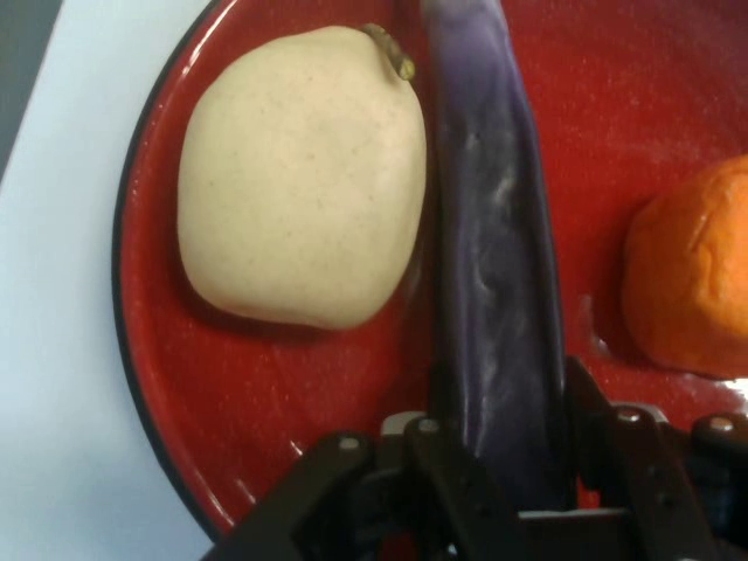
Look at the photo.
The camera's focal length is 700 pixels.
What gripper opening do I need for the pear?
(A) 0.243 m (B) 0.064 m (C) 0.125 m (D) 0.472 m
(B)
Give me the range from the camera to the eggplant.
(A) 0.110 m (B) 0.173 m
(B)
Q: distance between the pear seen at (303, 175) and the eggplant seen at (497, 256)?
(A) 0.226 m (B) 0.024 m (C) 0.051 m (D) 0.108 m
(C)
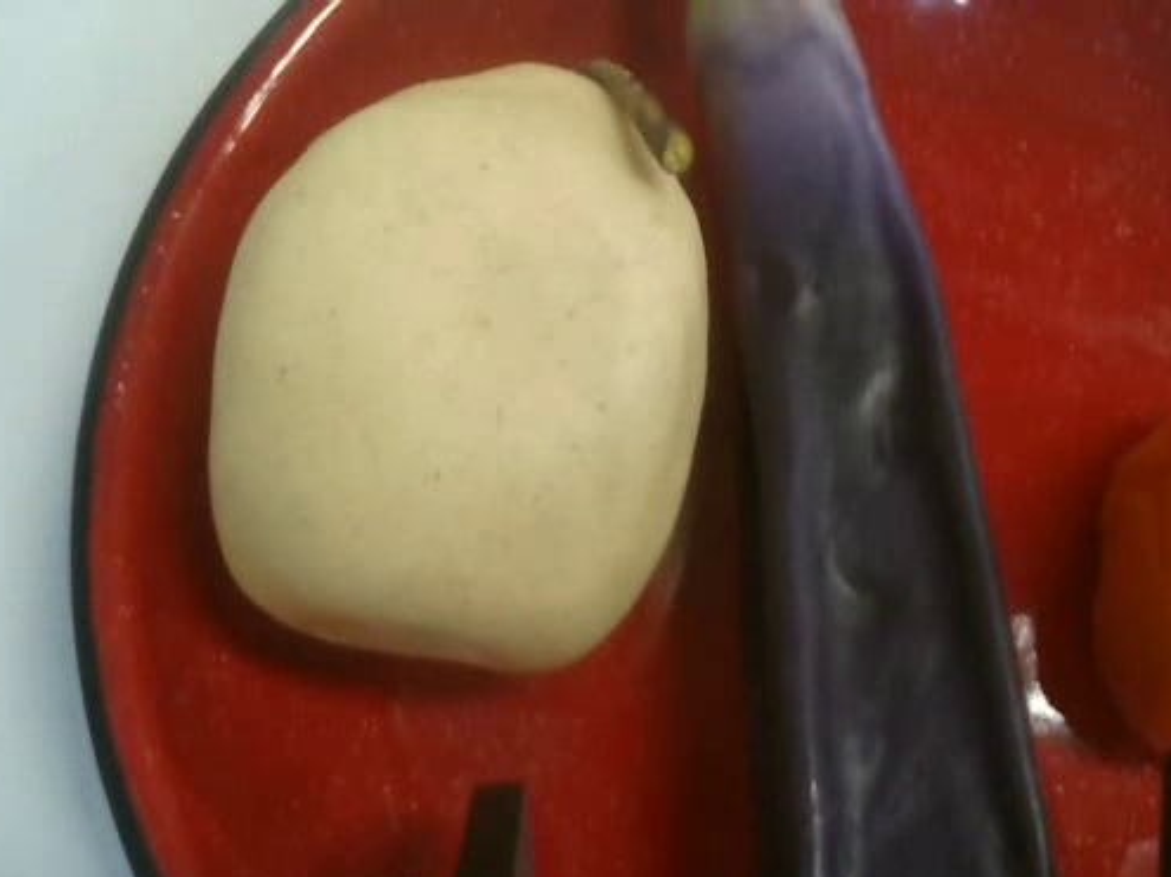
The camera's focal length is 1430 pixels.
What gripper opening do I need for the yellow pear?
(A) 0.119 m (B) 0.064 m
(B)
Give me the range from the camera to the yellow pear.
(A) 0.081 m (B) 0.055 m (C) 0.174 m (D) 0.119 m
(C)
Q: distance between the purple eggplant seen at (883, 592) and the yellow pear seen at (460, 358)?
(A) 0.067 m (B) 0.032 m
(A)
